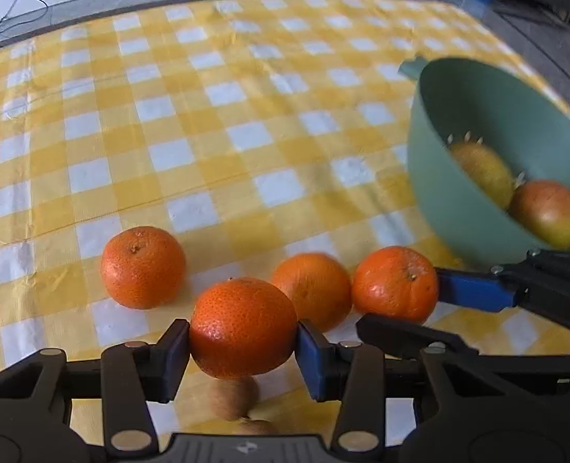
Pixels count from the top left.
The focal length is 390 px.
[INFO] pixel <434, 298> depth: 17.6 centimetres
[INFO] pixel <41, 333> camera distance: 18.8 centimetres
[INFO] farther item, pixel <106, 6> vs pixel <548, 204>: pixel <106, 6>
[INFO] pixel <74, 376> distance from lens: 8.4 centimetres
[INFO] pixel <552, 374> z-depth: 10.4 centimetres
